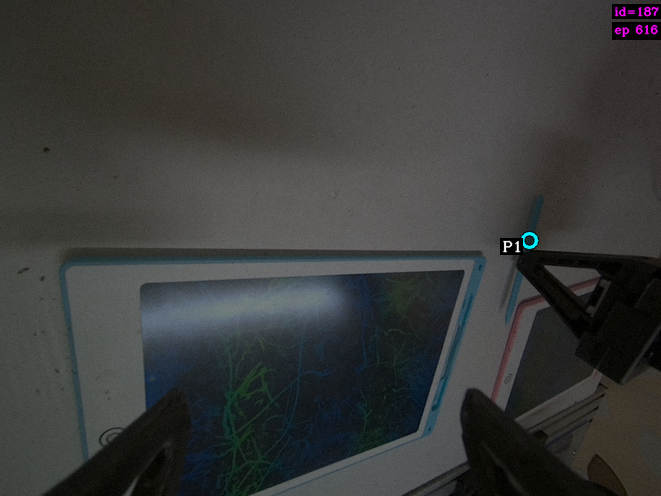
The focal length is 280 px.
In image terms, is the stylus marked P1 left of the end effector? nope
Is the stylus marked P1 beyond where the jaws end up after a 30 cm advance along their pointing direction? nope
